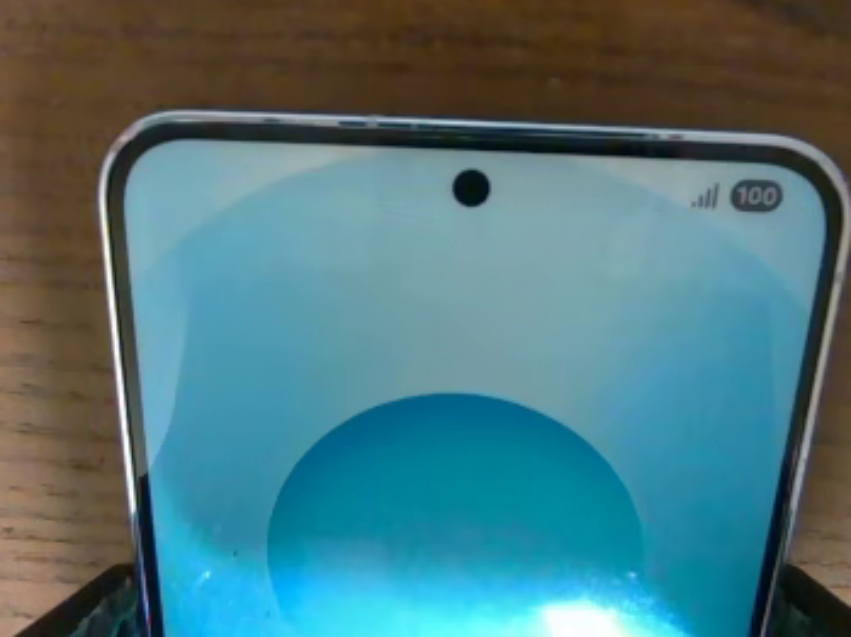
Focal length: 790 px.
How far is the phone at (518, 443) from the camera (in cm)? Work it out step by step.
Physical size ≈ 7.2 cm
Opposite edges: (125, 443), (806, 443)
Size in the image = 806 − 125 = 681 px
Distance = focal length × physical size ÷ size in the image = 790 × 7.2 ÷ 681 = 8.4 cm
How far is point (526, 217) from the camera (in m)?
0.075
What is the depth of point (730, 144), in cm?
7.6
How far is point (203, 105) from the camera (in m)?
0.079
